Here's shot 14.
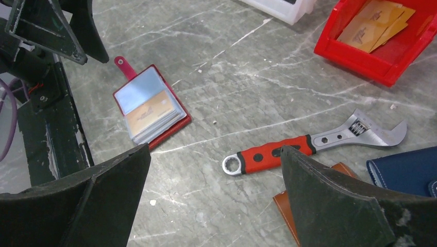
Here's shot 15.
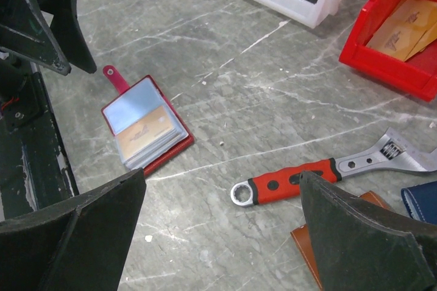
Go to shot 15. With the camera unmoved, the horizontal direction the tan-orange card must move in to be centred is right.
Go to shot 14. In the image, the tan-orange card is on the left.
